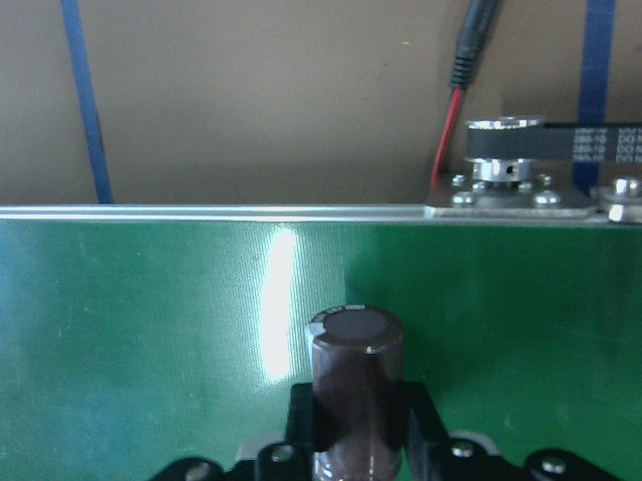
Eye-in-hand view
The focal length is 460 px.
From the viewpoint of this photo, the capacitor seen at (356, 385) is 0.139 m away.
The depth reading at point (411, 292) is 0.157 m.
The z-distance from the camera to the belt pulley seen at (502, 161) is 0.162 m.
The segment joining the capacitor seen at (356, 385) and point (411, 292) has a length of 0.037 m.
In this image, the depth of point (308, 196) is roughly 0.230 m.
